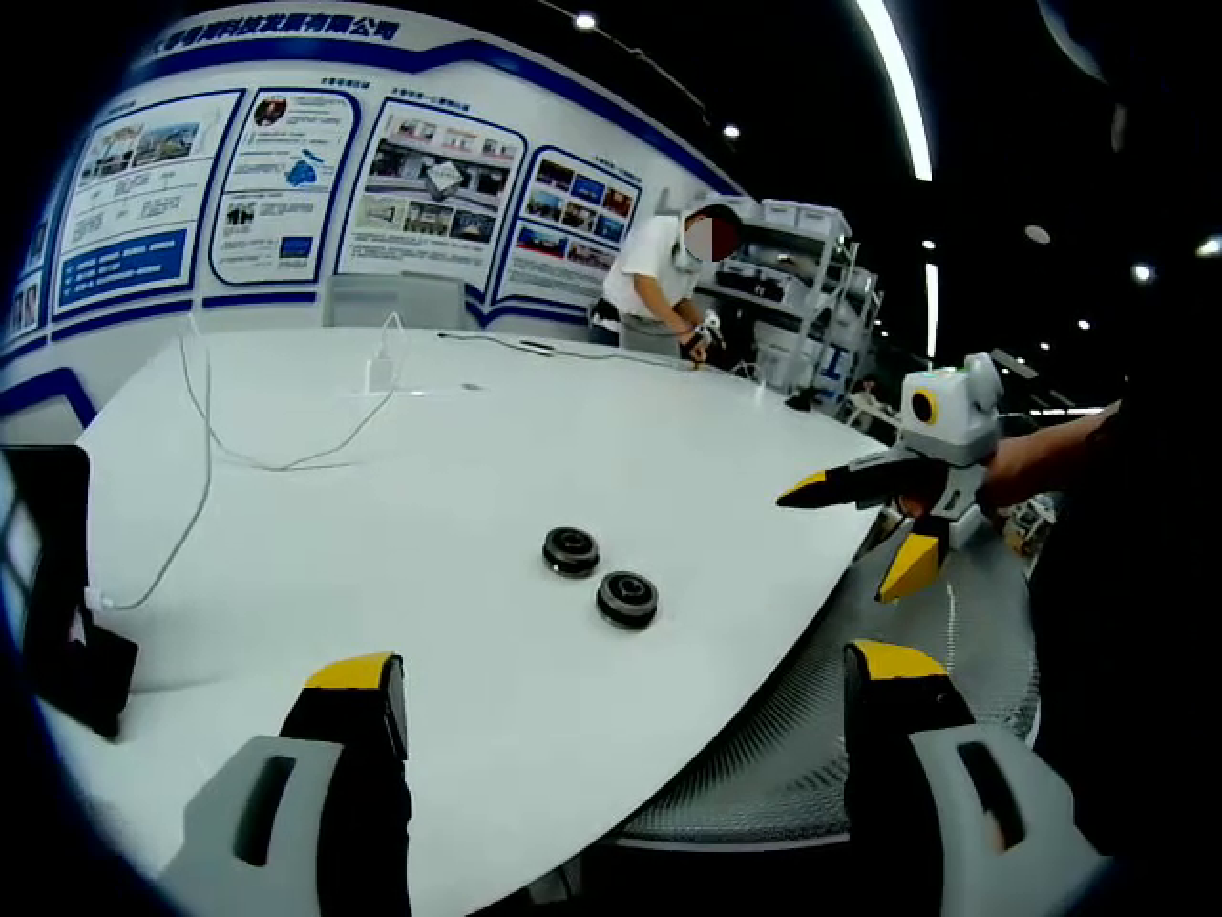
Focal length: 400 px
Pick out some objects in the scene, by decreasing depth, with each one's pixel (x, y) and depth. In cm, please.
white storage bin: [766, 335]; 294.6 cm
white storage bin: [772, 360]; 274.4 cm
white storage bin: [745, 207]; 243.5 cm
white storage bin: [779, 213]; 228.5 cm
white storage bin: [823, 222]; 205.4 cm
gray mesh chair: [350, 300]; 86.1 cm
white power adapter: [379, 369]; 49.8 cm
black round roller: [568, 551]; 29.6 cm
black round roller: [627, 598]; 26.4 cm

